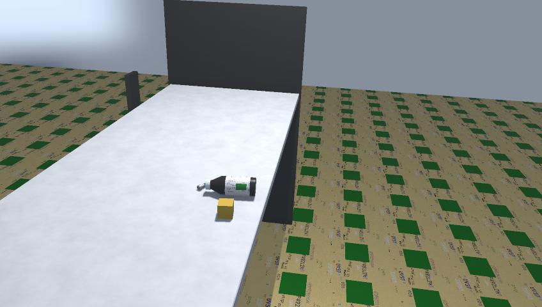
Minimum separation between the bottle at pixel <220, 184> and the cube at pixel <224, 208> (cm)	6.7
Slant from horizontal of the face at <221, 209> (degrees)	89
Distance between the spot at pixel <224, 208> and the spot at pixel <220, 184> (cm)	11.4
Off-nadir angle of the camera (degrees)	66
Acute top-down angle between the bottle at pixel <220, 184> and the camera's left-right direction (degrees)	2
